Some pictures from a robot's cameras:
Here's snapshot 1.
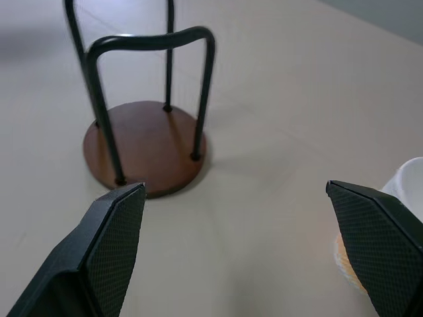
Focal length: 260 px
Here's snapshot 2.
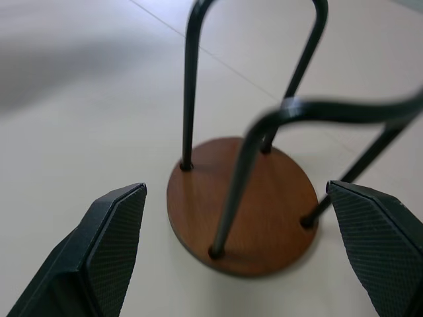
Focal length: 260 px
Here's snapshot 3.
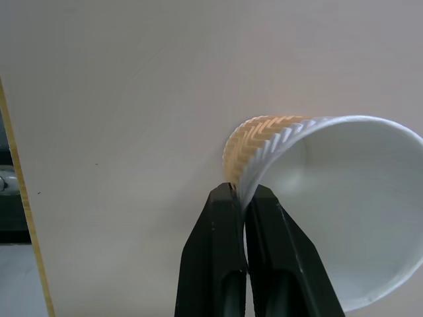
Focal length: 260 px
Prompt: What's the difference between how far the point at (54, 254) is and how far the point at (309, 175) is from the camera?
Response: The gap is 4 cm.

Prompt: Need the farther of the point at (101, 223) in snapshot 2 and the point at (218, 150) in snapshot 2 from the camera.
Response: The more distant is the point at (218, 150) in snapshot 2.

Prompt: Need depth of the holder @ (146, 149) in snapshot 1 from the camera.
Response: The camera is 22 cm from the holder @ (146, 149) in snapshot 1.

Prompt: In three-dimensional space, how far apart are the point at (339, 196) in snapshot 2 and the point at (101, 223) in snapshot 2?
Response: It comes to 8 cm.

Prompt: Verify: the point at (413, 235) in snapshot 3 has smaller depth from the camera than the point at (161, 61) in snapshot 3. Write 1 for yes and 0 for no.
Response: 1

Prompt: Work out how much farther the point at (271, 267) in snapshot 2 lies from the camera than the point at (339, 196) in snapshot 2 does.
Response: Roughly 6 cm farther from the camera.

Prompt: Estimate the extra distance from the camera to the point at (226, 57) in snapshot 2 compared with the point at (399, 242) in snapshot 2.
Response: 22 cm more distance.

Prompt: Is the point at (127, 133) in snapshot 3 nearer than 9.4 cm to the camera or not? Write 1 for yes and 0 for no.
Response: 0

